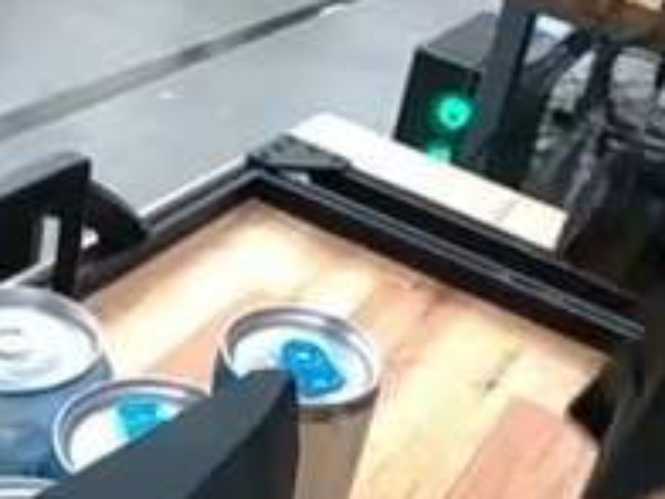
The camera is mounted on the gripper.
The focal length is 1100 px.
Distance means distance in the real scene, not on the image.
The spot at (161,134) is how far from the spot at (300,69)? It's about 2.3 feet.
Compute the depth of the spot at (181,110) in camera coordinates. Around 10.0 feet.
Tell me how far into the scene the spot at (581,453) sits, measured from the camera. 2.1 feet, roughly.
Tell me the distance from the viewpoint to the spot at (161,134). Approximately 9.5 feet.
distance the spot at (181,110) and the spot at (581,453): Around 8.2 feet, point to point.
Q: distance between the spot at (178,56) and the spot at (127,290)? About 9.0 feet, straight-line.
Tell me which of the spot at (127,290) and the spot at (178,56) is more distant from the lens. The spot at (178,56) is more distant.
